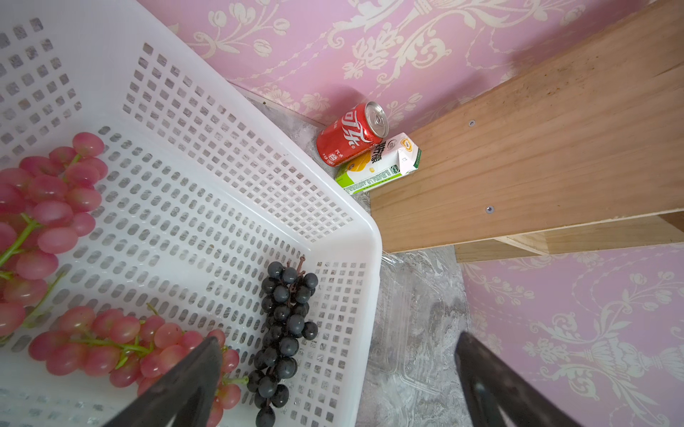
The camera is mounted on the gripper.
Hooking the white basket at column 219, row 200 and towing it leftward across the picture would take it which way, toward the centre or away from the centre? -> Away from the centre.
Would pulling the white basket at column 219, row 200 to the right bring it closer to the centre of the photo? -> Yes.
